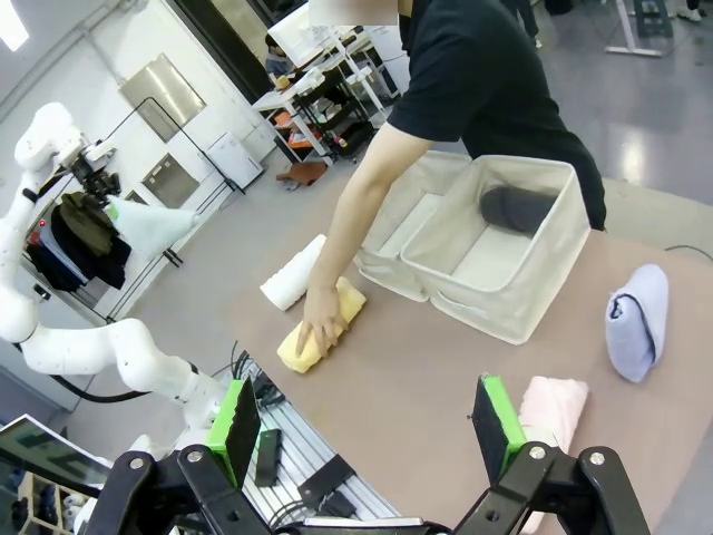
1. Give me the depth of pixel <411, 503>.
around 0.550 m
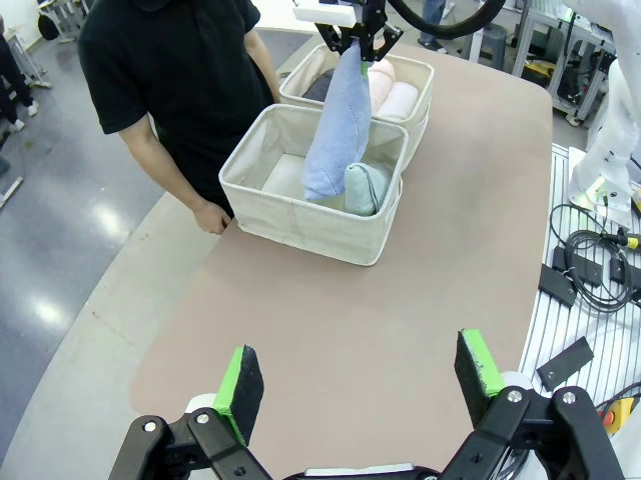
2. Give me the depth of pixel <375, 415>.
around 0.508 m
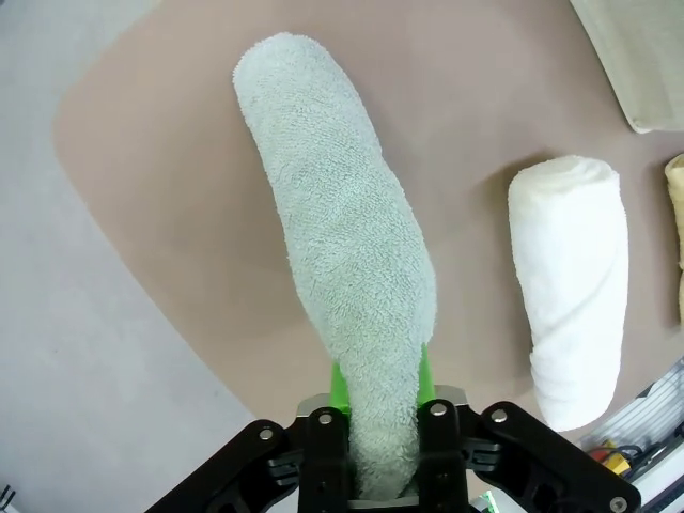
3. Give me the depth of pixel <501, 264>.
around 0.294 m
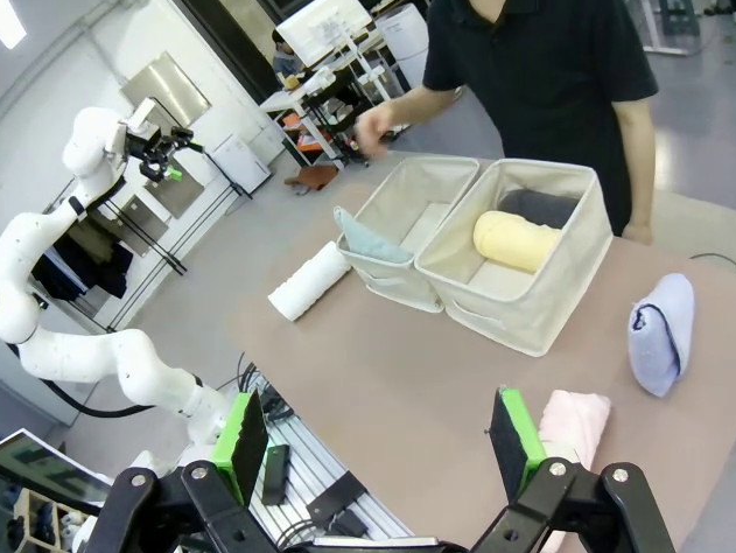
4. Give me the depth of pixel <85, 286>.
around 3.328 m
